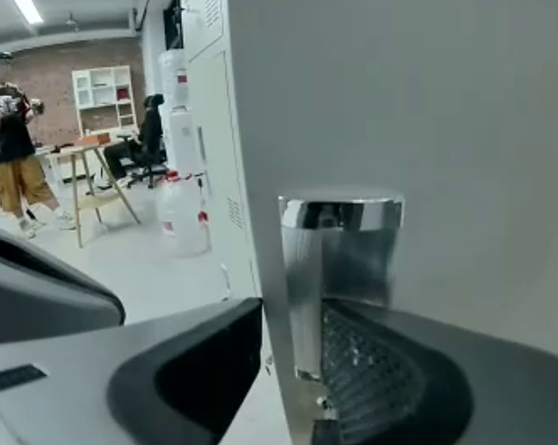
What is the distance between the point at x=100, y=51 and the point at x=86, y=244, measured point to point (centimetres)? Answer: 355.2 centimetres.
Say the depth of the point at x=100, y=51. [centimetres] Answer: 318.9 centimetres.
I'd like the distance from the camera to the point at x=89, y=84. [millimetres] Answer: 3271 millimetres.
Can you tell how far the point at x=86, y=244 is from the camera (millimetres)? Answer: 1952 millimetres.
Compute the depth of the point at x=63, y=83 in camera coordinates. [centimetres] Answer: 305.5 centimetres.
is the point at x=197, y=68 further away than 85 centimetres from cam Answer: No.
